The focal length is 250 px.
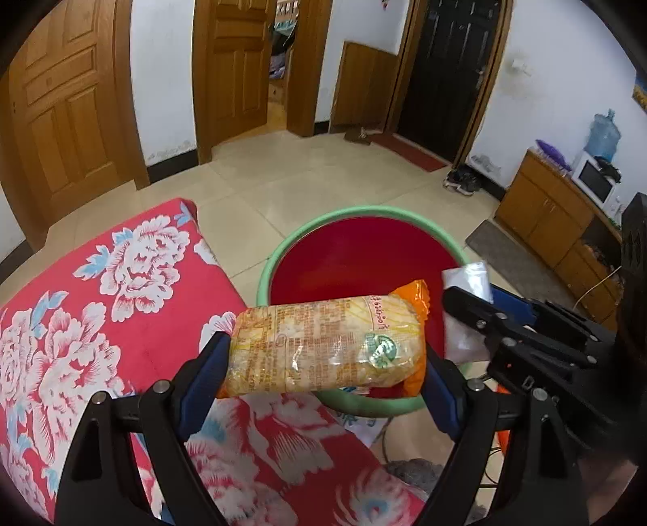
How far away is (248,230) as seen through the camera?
1.055 metres

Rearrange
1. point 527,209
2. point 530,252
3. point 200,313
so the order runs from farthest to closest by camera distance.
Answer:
point 530,252 → point 527,209 → point 200,313

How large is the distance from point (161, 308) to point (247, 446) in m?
0.131

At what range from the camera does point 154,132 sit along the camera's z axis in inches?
40.92

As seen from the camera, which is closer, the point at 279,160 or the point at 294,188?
the point at 294,188

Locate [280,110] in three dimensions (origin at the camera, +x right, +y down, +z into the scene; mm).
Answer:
(-447, -1790, 2397)

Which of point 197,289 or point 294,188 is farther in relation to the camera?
point 294,188

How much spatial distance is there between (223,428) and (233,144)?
194.0cm

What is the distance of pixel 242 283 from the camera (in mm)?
870

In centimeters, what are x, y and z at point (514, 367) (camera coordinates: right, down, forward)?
(7.8, 4.0, 7.1)

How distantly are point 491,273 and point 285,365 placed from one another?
1.317m

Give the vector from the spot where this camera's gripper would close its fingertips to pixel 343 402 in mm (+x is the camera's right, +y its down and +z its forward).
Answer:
(18, 68, 38)

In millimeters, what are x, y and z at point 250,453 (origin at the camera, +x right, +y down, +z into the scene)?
(-44, 117, 120)

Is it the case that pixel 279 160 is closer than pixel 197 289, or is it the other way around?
pixel 197 289

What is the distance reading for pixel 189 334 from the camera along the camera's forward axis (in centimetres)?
16.8

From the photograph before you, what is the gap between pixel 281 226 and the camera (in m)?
1.094

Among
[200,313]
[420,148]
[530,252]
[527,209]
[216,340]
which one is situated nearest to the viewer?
[216,340]

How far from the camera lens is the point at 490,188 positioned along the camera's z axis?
67.60 inches

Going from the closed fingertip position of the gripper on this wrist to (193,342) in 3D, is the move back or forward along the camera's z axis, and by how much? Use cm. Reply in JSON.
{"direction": "forward", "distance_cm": 3.4}

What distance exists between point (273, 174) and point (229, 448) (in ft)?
4.803

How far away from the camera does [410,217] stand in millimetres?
300

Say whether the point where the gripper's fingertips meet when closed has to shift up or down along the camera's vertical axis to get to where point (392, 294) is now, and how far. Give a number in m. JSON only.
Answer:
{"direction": "up", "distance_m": 0.023}

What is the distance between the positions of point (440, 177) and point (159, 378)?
2.067 m

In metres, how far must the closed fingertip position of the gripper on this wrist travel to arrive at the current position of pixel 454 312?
0.086

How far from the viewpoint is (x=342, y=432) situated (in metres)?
0.137

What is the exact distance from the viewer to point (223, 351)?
9.9cm

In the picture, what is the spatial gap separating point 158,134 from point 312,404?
1.571 metres
